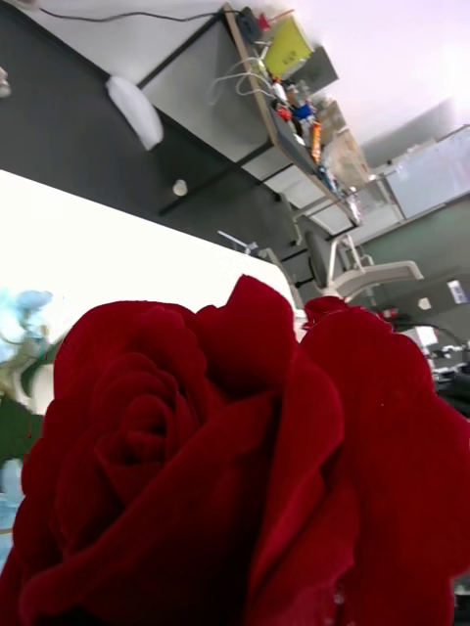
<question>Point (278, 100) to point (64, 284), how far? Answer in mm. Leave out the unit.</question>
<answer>1800</answer>
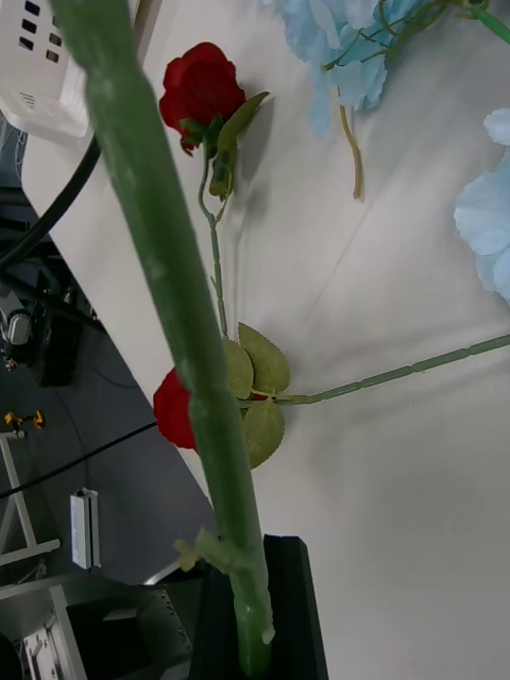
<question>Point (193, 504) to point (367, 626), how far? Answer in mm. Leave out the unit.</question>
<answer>1509</answer>
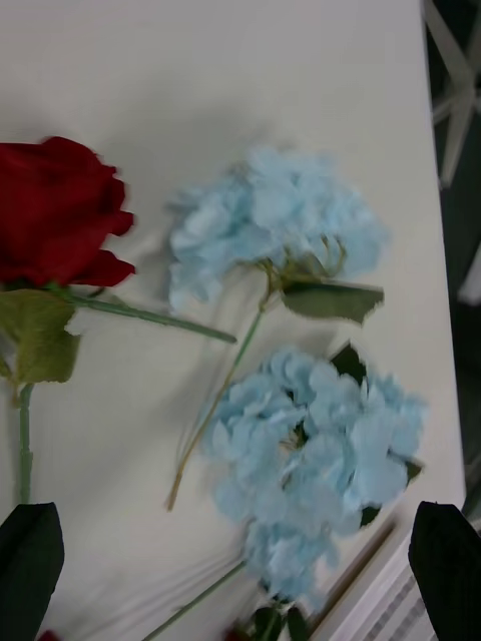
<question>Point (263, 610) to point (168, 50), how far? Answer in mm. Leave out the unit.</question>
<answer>637</answer>
